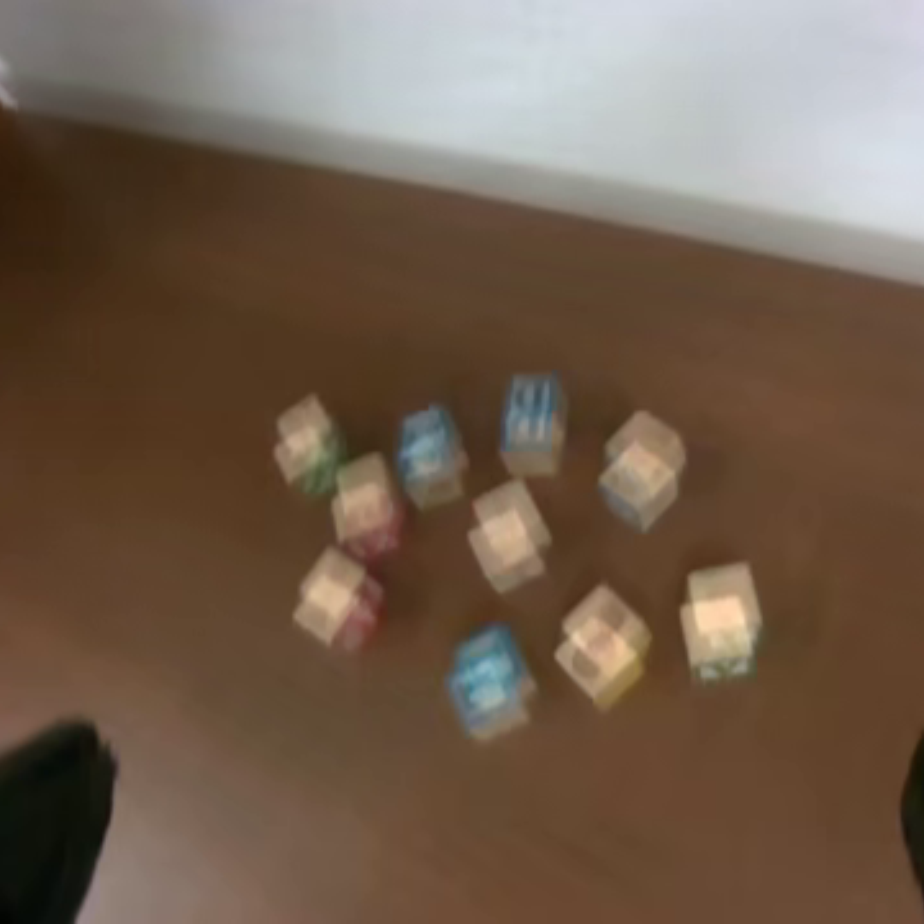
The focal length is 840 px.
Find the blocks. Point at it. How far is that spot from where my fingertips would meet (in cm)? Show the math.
Where the fingertips would meet: pixel (501, 765), depth ≈ 9.5 cm
Blocks: pixel (512, 535), depth ≈ 44.7 cm
Forward = object depth - fingertip depth = 44.7 - 9.5 = 35.2 cm
Right of the fingertips ≈ 0.5 cm
Down from the fingertips ≈ 0.6 cm
Straight-line distance = √(forward² + right² + down²) = √(35.2² + 0.5² + 0.6²) = 35.2 cm
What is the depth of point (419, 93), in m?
0.60
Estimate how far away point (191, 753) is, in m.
0.47
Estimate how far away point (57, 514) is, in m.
0.58
